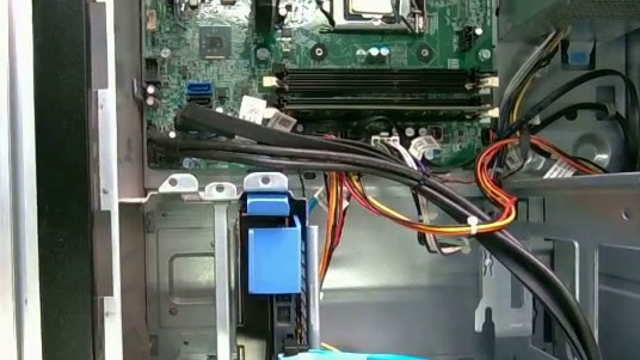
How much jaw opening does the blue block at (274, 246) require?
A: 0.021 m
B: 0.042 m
A
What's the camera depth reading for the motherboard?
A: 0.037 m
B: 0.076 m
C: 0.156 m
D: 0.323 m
D
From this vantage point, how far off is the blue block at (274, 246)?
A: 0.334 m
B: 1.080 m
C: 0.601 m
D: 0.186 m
D
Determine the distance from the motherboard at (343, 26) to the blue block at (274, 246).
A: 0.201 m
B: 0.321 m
A
